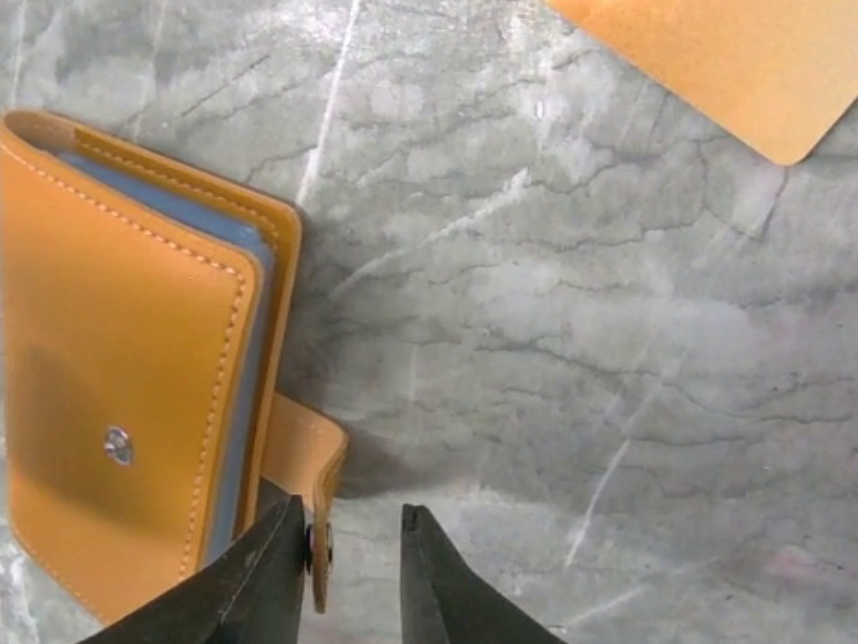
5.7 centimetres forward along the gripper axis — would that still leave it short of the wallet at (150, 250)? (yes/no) no
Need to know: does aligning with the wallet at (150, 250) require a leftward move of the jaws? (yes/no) yes
